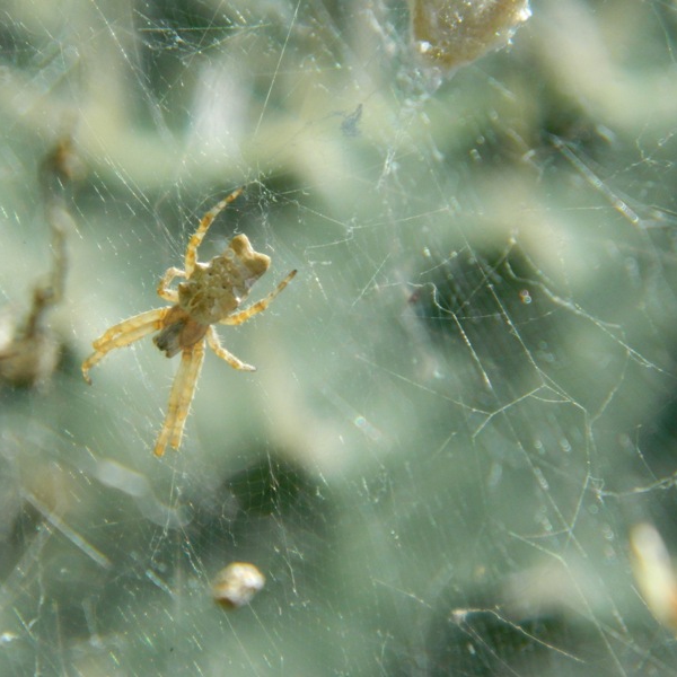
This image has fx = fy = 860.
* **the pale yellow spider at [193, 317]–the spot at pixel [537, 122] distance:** 25 mm
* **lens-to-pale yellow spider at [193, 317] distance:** 40 mm
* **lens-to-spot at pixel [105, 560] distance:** 41 mm
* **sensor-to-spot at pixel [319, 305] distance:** 44 mm
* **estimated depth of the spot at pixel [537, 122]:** 52 mm
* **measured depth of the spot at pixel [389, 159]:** 47 mm
